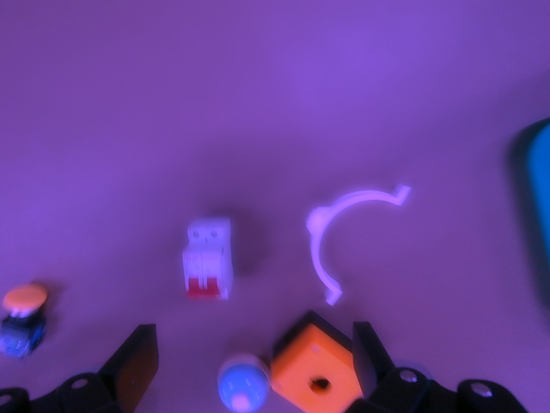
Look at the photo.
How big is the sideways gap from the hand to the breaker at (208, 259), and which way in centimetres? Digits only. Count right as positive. -5.3
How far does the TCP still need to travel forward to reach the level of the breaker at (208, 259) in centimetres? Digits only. 15.1
